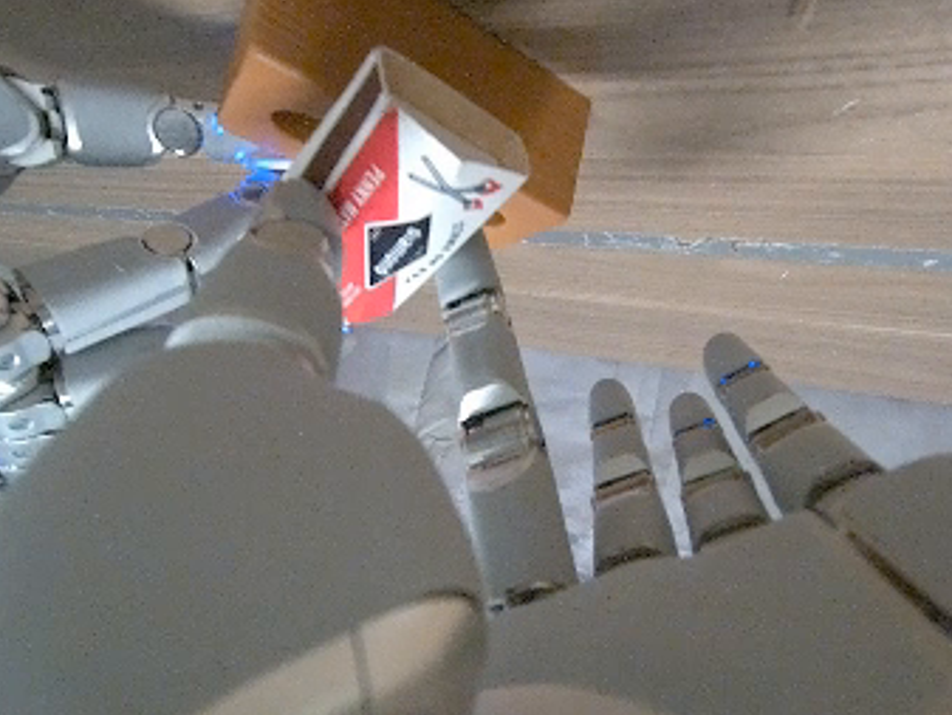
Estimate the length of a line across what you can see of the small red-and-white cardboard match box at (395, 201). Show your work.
Actual size ≈ 3.6 cm
Edges: (308, 139), (460, 248)
Size in pixels = √((460 − 308)² + (248 − 139)²) = 187 px
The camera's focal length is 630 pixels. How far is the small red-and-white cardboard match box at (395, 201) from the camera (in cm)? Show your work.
Depth = focal length × actual size / size in pixels = 630 × 3.6 / 187 = 12.1 cm
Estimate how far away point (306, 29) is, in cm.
15.6
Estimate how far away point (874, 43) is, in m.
0.160
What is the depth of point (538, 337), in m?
0.549
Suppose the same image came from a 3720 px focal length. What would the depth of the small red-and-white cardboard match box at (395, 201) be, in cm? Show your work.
Depth = focal length × actual size / size in pixels = 3720 × 3.6 / 187 = 71.6 cm
